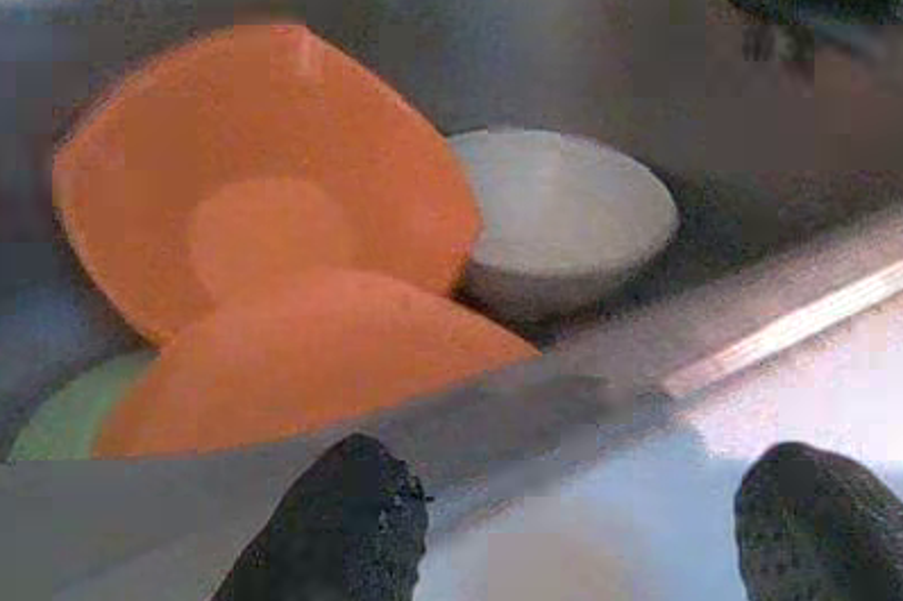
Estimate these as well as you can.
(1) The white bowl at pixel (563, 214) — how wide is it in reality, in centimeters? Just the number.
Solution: 11.4
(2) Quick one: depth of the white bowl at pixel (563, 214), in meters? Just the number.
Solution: 0.515
